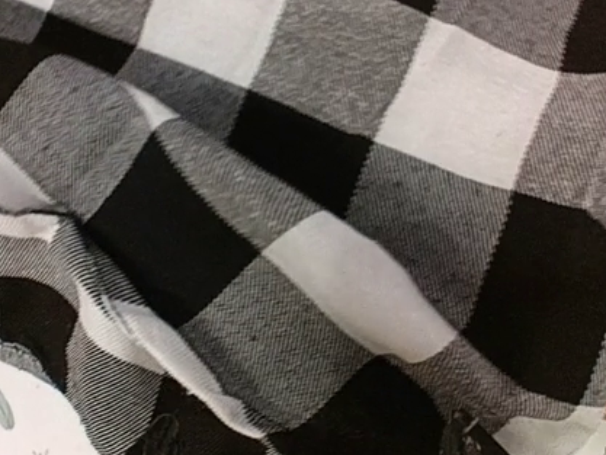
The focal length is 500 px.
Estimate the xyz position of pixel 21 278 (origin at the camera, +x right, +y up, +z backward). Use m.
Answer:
(-0.093, -0.018, -0.145)

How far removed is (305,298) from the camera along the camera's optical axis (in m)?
0.118

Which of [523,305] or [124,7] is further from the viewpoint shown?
[124,7]

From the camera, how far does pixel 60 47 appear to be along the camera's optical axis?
0.473 feet

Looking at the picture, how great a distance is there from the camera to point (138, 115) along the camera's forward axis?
0.394 ft

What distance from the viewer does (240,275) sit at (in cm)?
12.0

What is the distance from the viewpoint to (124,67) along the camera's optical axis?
0.463 feet

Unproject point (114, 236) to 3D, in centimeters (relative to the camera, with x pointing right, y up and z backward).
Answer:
(-5.0, -0.3, -12.4)

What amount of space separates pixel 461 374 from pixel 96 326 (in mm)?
98

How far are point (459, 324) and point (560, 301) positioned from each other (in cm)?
2.8

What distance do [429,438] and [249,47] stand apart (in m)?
0.119

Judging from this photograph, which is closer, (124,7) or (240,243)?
(240,243)

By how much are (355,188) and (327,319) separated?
0.121 ft

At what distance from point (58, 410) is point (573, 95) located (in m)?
0.200

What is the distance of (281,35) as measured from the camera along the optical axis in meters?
0.135

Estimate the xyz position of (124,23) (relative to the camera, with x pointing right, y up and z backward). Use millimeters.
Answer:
(-57, 64, -141)

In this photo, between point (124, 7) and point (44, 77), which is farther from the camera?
point (124, 7)

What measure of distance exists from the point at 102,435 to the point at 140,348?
0.129 feet

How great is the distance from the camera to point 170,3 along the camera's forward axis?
139mm

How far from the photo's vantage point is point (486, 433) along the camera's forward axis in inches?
3.21

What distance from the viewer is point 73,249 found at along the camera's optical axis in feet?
0.411
